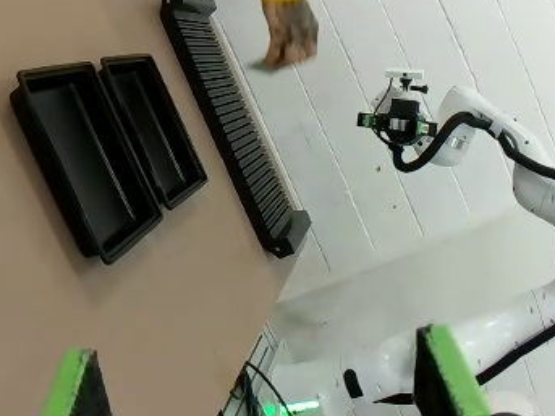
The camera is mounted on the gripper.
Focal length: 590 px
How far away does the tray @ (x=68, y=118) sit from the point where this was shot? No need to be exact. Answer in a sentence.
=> From the look of it, the tray @ (x=68, y=118) is 57 centimetres from the camera.
